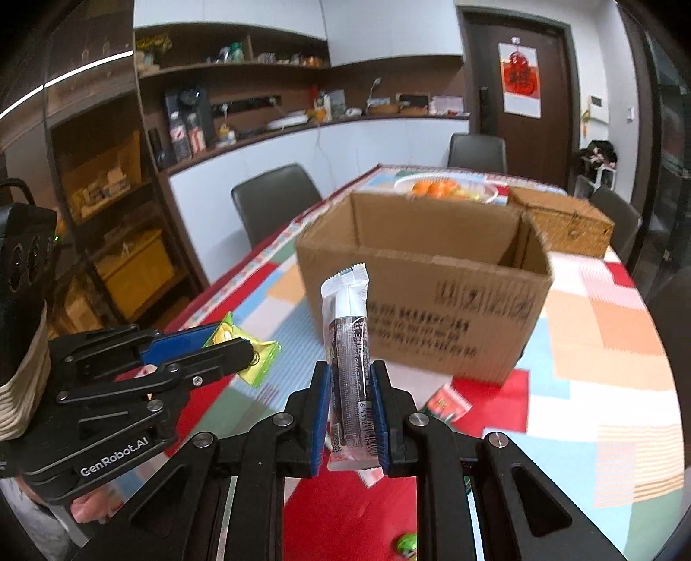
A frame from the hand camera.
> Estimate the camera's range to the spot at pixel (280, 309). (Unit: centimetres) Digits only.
40.8
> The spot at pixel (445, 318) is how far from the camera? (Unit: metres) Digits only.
0.221
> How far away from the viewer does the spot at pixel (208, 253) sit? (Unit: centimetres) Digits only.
100.7
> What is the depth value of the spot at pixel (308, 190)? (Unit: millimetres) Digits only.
1016
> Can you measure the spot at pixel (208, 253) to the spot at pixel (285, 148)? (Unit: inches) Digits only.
27.7
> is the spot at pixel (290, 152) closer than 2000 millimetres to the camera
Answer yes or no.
Yes
